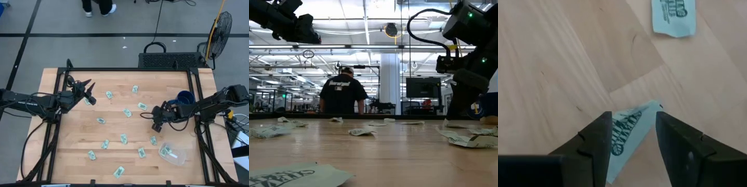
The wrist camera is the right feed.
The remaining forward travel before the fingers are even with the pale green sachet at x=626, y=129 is 0.4 inches.
